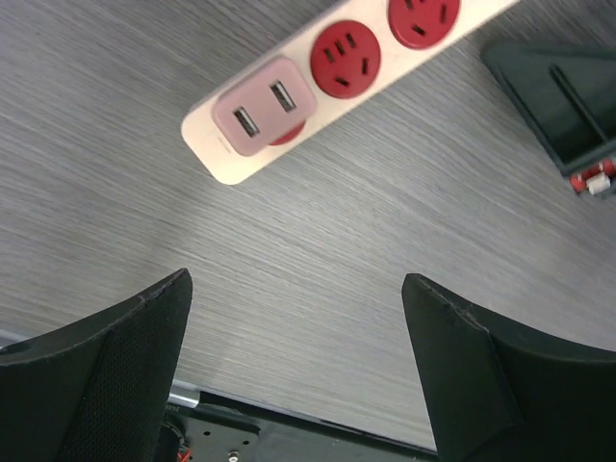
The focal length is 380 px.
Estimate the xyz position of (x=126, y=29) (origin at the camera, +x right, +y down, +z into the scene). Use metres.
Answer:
(-0.096, -0.108, 0.197)

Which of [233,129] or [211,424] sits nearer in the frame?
[233,129]

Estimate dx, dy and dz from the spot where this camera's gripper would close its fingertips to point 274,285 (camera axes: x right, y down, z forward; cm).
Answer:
(-2.3, 2.2, 13.9)

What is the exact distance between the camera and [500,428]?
0.259 feet

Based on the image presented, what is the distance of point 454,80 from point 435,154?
47 mm

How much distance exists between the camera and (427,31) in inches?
7.38

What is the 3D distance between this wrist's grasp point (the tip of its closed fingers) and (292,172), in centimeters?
11.4

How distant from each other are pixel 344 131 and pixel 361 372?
0.735ft

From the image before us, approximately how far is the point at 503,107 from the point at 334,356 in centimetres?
23.5

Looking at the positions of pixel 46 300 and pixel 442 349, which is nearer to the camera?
pixel 442 349

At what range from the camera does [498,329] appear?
88 millimetres

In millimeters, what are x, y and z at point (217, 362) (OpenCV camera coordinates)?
(-78, 109, 318)

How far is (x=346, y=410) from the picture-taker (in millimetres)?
371

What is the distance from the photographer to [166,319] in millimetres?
119

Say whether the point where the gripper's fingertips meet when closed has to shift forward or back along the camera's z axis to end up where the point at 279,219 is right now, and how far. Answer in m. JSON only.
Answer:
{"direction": "forward", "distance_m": 0.113}

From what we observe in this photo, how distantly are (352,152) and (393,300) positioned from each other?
133 millimetres

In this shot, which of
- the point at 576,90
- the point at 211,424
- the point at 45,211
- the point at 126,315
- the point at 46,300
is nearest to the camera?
the point at 126,315

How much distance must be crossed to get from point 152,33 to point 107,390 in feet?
0.616

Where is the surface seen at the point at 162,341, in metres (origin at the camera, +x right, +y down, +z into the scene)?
(-0.045, 0.033, 0.115)

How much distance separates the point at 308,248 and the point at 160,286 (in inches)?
6.34

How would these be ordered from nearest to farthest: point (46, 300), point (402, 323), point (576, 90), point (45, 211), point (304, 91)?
point (304, 91) → point (576, 90) → point (45, 211) → point (46, 300) → point (402, 323)

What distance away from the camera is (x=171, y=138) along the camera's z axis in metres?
0.227

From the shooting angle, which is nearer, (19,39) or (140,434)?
(140,434)

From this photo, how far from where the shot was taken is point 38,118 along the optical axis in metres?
0.212

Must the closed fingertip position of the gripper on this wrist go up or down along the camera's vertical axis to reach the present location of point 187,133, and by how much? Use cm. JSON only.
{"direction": "up", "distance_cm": 7.0}

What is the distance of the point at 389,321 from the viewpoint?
0.322 metres

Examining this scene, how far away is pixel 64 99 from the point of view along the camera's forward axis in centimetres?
20.9
